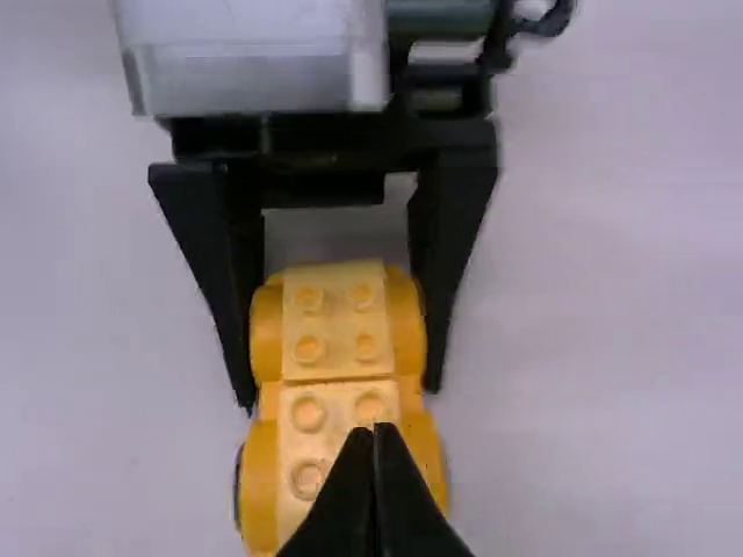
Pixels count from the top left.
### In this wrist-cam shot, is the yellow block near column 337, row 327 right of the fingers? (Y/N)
N

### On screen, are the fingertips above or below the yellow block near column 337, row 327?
below

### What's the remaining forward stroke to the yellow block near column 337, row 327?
1.9 in

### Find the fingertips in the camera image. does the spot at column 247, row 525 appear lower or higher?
lower

